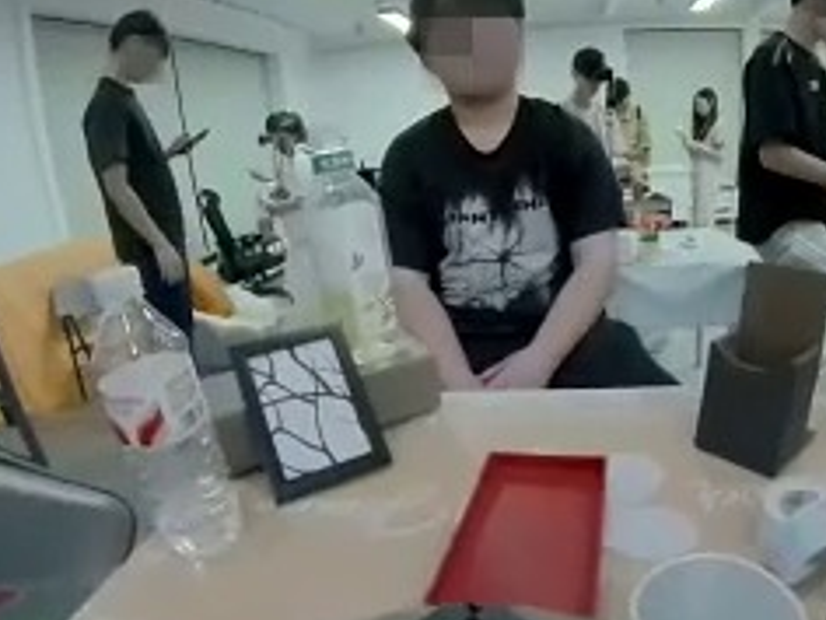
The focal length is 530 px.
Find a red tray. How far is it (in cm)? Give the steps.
Position in the image: (526, 530)
Endpoints: (455, 526), (605, 538)
Size in the image = sqrt((605 - 455)^2 + (538 - 526)^2) = 150 px
Real size: about 10.9 cm
Distance = focal length * real size / size in the image = 530 * 10.9 / 150 = 38.5 cm
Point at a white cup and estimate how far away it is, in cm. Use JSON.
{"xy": [726, 614], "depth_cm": 21.2}
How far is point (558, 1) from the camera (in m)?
4.59
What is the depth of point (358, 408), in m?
0.48
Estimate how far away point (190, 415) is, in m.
0.34
